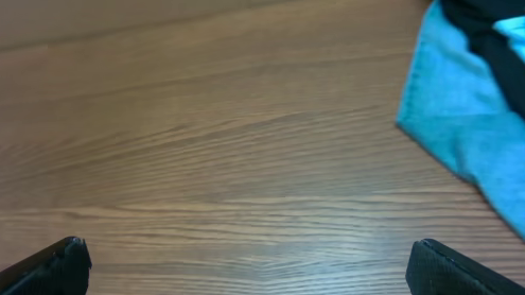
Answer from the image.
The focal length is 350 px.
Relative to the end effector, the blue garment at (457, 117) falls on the right.
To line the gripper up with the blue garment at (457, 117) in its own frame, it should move 24 cm to the right and 8 cm down.
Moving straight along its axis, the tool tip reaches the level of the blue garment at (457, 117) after 30 cm.
